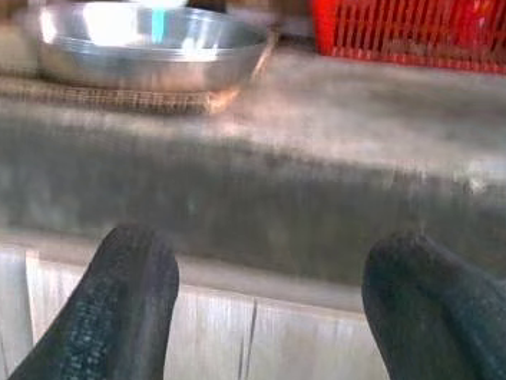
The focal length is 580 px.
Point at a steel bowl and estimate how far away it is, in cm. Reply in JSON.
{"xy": [113, 33], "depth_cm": 48.6}
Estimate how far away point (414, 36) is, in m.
0.604
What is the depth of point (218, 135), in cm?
33.8
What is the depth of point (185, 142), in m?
0.332
